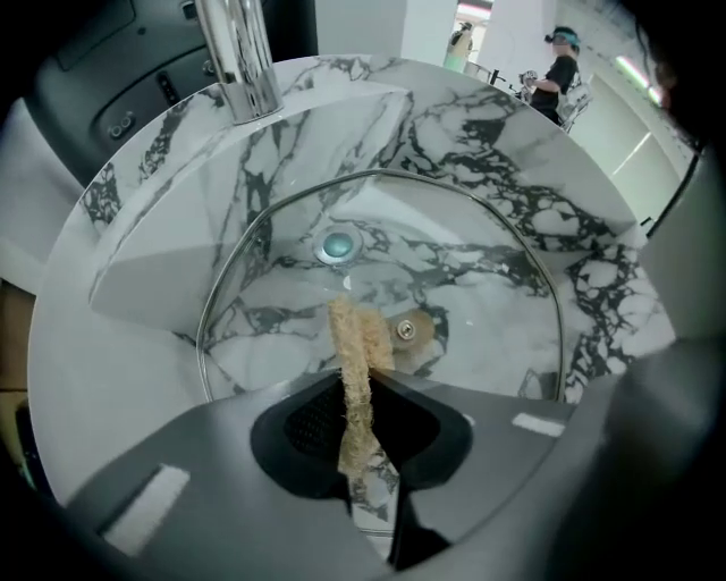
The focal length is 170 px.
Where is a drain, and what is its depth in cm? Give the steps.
Position in the image: (338, 243)
Edge pixels: (313, 245), (362, 245)
Size in the image = 362 - 313 = 49 px
Actual size ≈ 5.9 cm
Depth = focal length × actual size / size in the image = 170 × 5.9 / 49 = 20.5 cm
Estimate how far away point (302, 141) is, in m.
0.113
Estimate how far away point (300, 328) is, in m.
0.163
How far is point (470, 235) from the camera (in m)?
0.208
